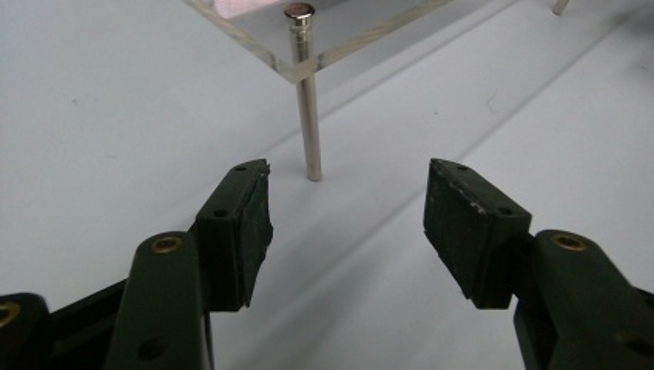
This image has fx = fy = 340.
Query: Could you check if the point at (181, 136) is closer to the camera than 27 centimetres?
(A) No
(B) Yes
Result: (B) Yes
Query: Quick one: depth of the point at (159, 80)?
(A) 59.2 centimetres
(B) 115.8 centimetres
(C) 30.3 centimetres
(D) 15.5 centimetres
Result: (D) 15.5 centimetres
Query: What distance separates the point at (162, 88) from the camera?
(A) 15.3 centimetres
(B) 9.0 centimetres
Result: (A) 15.3 centimetres
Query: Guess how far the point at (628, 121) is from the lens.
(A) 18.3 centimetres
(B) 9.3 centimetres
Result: (A) 18.3 centimetres
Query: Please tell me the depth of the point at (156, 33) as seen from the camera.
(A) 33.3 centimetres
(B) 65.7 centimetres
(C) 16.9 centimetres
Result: (C) 16.9 centimetres
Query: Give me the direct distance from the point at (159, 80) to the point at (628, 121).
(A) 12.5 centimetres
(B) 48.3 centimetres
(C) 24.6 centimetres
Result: (C) 24.6 centimetres
